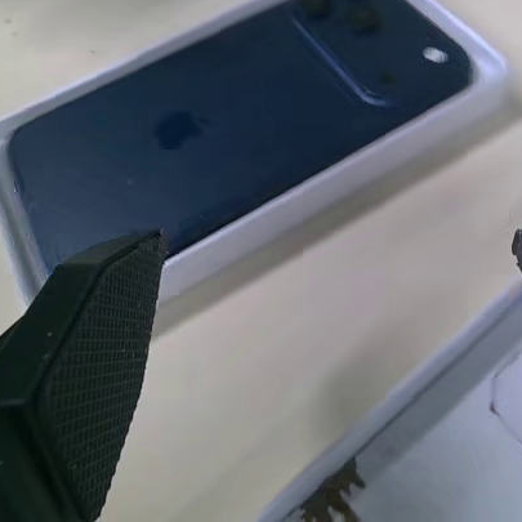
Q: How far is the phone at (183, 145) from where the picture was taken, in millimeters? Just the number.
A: 176
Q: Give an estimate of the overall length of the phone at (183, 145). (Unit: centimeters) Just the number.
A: 16.2
